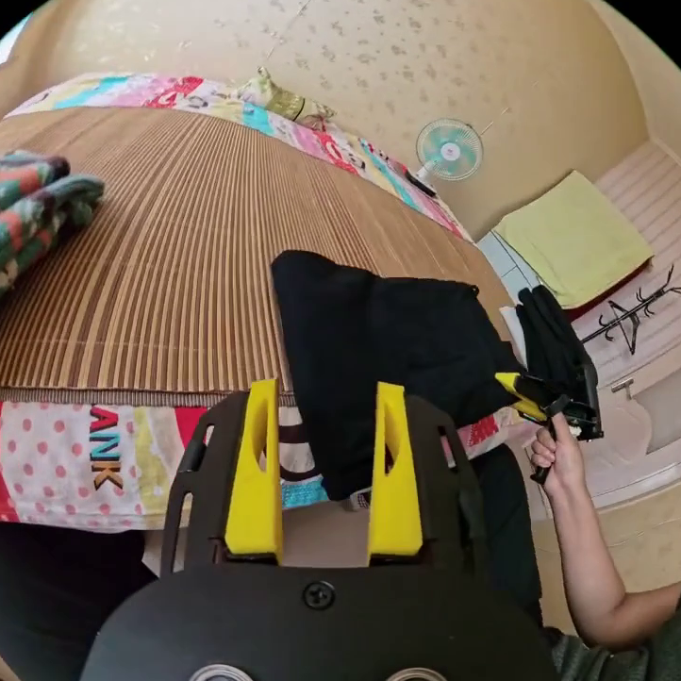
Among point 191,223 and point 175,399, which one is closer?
point 175,399

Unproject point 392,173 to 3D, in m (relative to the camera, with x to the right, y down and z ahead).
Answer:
(0.336, -1.089, 1.548)

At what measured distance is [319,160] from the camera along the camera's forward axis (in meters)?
0.941

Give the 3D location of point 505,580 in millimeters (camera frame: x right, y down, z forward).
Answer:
(327, 434, 308)

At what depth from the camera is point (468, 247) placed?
1.405 m

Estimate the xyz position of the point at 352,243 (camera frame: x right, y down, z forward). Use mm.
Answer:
(29, -233, 627)

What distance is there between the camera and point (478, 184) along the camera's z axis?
6.935 feet

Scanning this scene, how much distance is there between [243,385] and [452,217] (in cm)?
192.6

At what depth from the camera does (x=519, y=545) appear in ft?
1.182

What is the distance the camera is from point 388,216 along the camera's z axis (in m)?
0.912

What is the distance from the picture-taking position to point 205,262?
33.7cm

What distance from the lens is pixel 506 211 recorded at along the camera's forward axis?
2394mm

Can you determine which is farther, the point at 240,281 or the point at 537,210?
the point at 537,210

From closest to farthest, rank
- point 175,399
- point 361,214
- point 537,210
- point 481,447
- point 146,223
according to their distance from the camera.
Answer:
point 175,399, point 146,223, point 481,447, point 361,214, point 537,210

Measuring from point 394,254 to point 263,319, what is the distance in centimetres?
51.5

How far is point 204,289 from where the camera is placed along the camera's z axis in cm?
31.1

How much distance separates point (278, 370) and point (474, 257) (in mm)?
1427

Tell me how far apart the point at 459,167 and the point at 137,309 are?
2.095 m

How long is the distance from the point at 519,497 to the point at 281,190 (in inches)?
36.11

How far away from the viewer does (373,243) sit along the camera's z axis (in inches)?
27.34

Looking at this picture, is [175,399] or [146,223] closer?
[175,399]

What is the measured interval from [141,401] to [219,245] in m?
0.265

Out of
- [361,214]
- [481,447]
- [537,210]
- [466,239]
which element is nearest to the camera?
[481,447]
